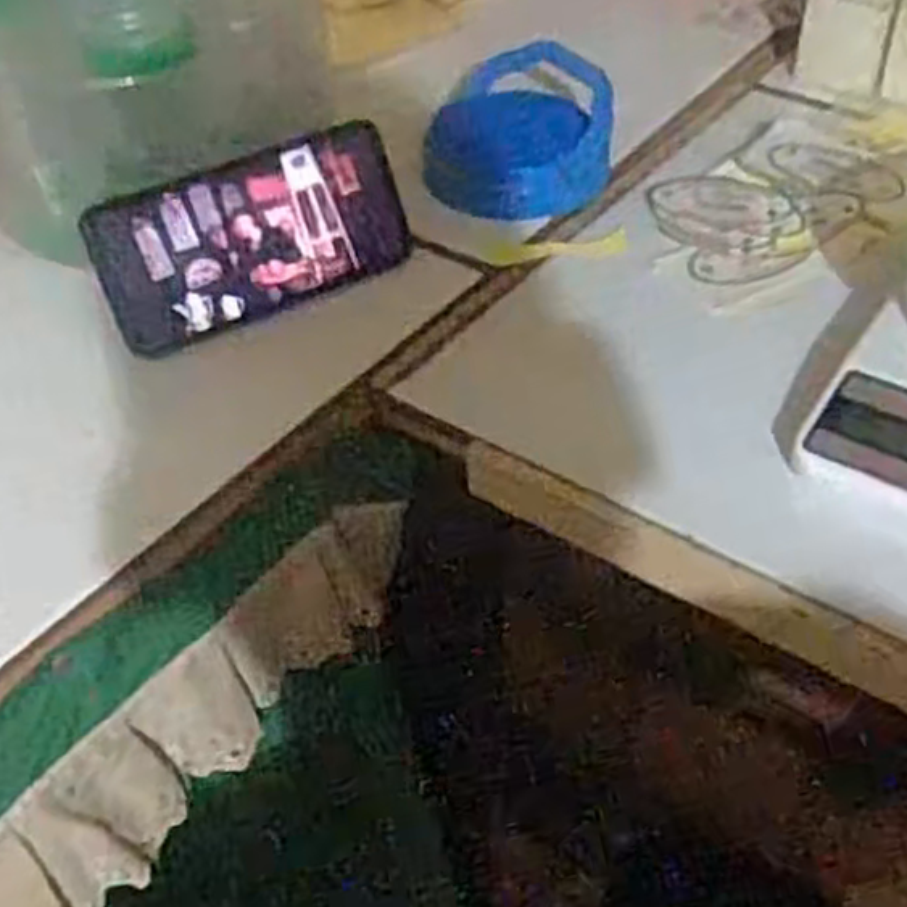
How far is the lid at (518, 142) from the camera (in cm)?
67.7
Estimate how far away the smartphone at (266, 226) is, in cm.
58.2
